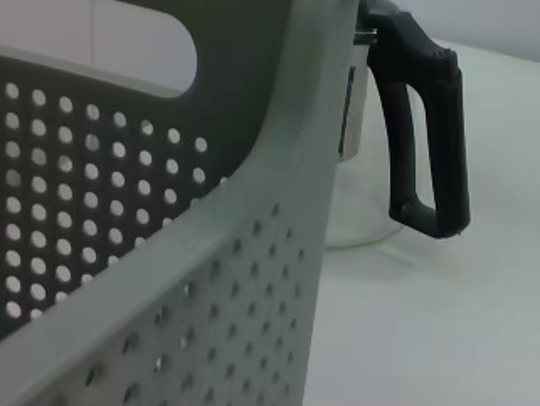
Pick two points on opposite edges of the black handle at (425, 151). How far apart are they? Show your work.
Physical size ≈ 10.7 cm
Edge pixels: (404, 13), (439, 236)
Size in the image = √((439 − 404)² + (236 − 13)²) = 226 px
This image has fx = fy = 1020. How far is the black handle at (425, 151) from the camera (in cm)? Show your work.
Distance = focal length × physical size / size in the image = 1020 × 10.7 / 226 = 48.3 cm
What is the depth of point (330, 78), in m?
0.233
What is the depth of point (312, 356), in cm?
42.6
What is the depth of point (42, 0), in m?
0.538
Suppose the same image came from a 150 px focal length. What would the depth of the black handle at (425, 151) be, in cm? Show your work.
Distance = focal length × physical size / size in the image = 150 × 10.7 / 226 = 7.1 cm
